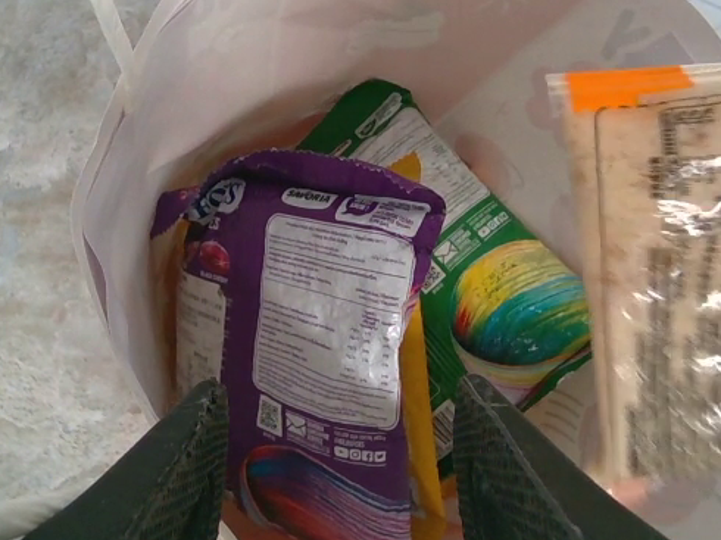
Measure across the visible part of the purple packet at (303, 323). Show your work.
Physical span ≈ 13.3 cm
Edges: (283, 529), (321, 154)
Span in pixels = √((321 − 283)² + (529 − 154)²) = 377 px
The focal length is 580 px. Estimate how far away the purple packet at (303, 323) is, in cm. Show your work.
Depth = focal length × physical span / span in pixels = 580 × 13.3 / 377 = 20.5 cm
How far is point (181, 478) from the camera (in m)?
0.070
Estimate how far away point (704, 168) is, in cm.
10.1
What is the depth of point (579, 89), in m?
0.101
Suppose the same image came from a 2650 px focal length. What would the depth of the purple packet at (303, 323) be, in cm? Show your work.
Depth = focal length × physical span / span in pixels = 2650 × 13.3 / 377 = 93.5 cm
